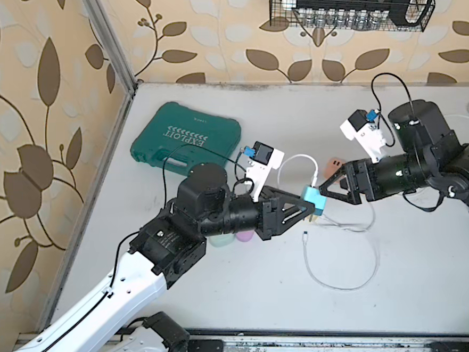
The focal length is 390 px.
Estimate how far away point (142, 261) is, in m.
0.514
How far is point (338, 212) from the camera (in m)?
0.952
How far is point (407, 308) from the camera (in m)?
0.828
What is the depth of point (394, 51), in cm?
117.1
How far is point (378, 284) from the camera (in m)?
0.849
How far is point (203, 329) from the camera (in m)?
0.805
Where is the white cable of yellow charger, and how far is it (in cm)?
(374, 238), 91.6 cm
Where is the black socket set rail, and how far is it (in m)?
(314, 8), 0.869 m
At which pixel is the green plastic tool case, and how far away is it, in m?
(176, 138), 1.040 m
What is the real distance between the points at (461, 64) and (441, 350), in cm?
78.7
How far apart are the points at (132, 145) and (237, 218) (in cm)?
55.0
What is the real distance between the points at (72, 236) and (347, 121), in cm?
76.6
